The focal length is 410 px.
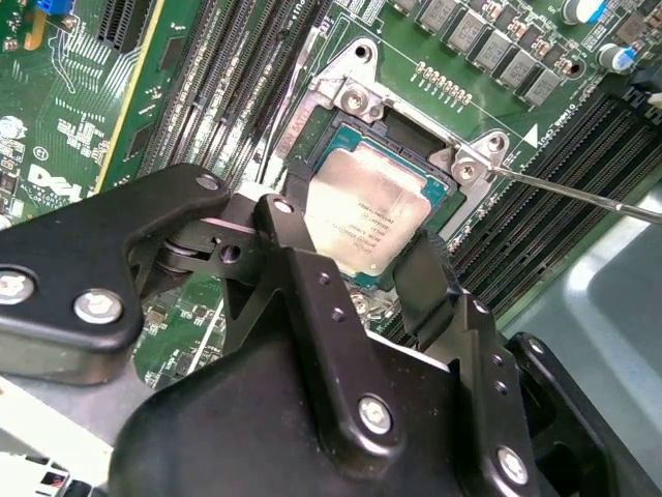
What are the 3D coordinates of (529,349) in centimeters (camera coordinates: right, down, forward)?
(5.4, 2.8, 11.0)

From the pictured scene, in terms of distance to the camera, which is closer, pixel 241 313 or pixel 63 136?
pixel 241 313

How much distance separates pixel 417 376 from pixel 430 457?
0.02 metres

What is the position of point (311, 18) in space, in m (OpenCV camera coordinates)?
(-0.005, -0.069, 0.124)

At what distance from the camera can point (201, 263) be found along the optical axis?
0.10 metres

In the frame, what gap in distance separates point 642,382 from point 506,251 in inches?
2.43

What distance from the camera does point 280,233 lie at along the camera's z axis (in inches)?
3.86

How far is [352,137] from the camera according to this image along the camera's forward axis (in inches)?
5.49

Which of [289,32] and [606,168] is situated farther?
[606,168]

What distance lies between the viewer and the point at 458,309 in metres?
0.12

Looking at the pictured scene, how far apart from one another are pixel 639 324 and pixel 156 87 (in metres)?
0.17

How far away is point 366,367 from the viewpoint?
0.07 m

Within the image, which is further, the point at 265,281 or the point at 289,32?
the point at 289,32

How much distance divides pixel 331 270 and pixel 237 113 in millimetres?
77

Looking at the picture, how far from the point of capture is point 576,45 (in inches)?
5.03

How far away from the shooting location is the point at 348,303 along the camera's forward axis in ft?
0.27

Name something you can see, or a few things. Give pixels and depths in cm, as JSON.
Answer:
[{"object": "black square socket", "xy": [398, 128], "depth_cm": 14.1}]

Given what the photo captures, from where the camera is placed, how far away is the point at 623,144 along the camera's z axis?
142 mm
